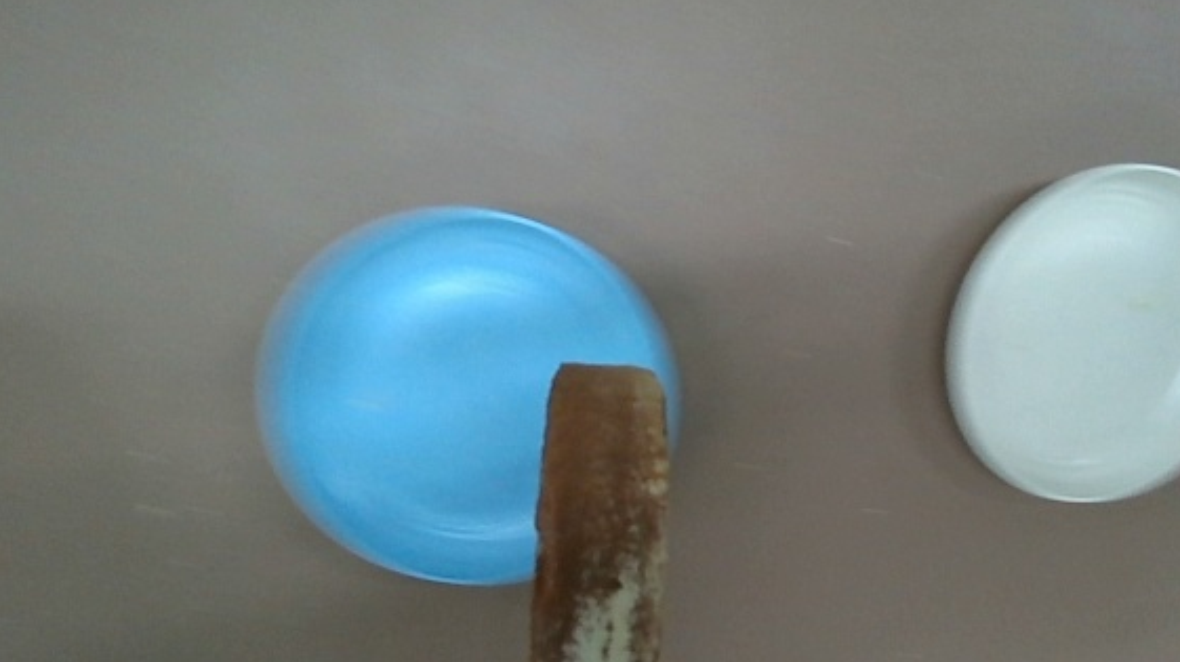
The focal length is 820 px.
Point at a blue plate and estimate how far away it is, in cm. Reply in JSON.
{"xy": [415, 347], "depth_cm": 42.3}
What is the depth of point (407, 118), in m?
0.403
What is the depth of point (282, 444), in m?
0.412
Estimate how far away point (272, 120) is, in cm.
39.3
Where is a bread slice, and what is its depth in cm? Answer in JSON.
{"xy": [606, 469], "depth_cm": 11.3}
